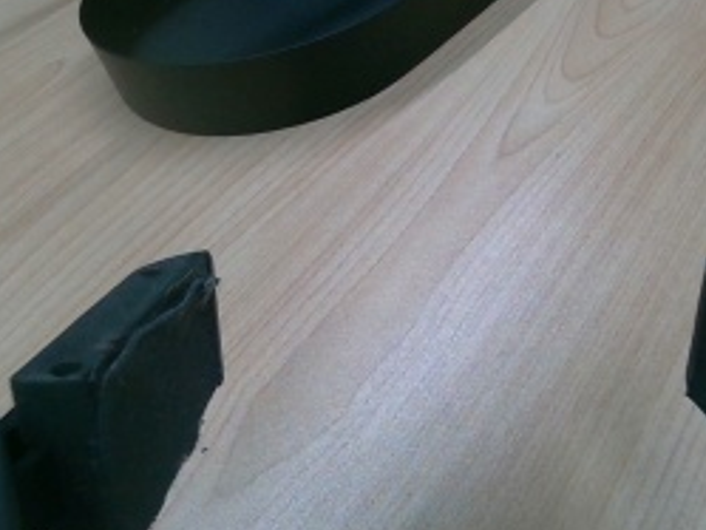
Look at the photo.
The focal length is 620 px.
Question: So how much further back is the surface at (26, 137) than the surface at (287, 508), then?
Answer: 12.3 cm

Question: What distance separates the surface at (46, 250) from the surface at (231, 106)?
Answer: 7.9 cm

Question: Let me check the distance from the surface at (287, 508) to the surface at (301, 185).
Answer: 10.5 cm

Question: Can you tell how far the surface at (46, 250) is from the camera?
Answer: 21.1 cm

Question: Between the surface at (26, 137) and the surface at (605, 83), how far is it?
Answer: 22.8 cm

Question: In this picture, how far from the camera is the surface at (605, 83)?
Answer: 20.7 cm

